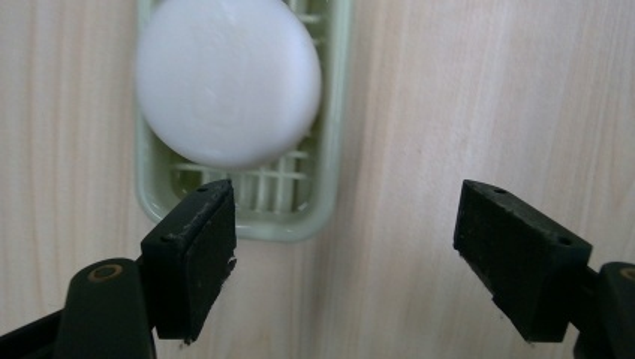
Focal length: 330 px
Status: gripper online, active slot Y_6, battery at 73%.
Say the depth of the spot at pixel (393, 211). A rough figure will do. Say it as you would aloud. One hundred sixty-four millimetres.
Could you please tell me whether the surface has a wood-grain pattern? Yes, it does.
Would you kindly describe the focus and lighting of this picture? The picture looks slightly soft and grainy, with fairly dim, even lighting.
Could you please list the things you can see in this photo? I can see a round white object that looks like soap, a pale green slatted dish, a light wood-grain surface and two black gripper fingers.
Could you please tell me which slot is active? The active slot is Y_6.
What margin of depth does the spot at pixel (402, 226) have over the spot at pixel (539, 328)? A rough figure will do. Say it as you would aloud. Ninety-six millimetres.
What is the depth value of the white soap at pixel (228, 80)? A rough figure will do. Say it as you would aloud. One hundred eight millimetres.
